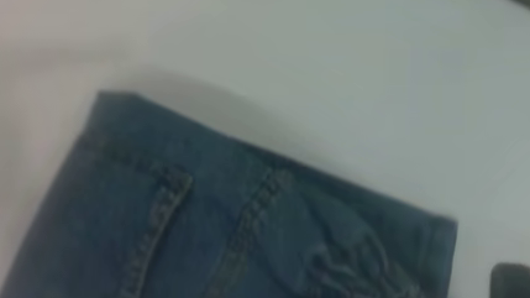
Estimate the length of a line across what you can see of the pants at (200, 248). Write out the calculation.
Actual size ~ 28.0 cm
Opposite edges: (20, 248), (454, 248)
Apparent size = 454 - 20 = 434 px
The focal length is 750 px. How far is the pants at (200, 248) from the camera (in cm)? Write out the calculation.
Depth = focal length * actual size / apparent size = 750 * 28.0 / 434 = 48.4 cm
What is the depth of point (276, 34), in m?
0.566
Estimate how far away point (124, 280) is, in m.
0.453
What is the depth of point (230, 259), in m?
0.462
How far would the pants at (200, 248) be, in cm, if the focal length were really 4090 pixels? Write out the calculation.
Depth = focal length * actual size / apparent size = 4090 * 28.0 / 434 = 263.9 cm
